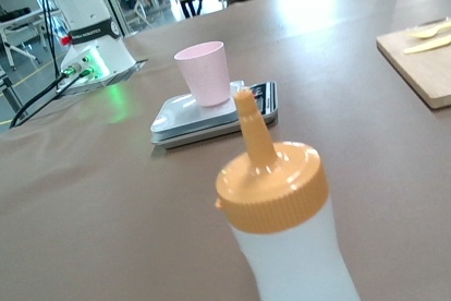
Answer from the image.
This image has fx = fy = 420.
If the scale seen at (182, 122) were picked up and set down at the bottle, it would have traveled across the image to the right.
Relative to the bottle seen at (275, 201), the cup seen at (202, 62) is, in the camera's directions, 107 mm left, 161 mm up and 427 mm forward.
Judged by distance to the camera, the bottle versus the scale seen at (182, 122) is closer.
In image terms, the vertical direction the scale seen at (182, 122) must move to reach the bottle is down.
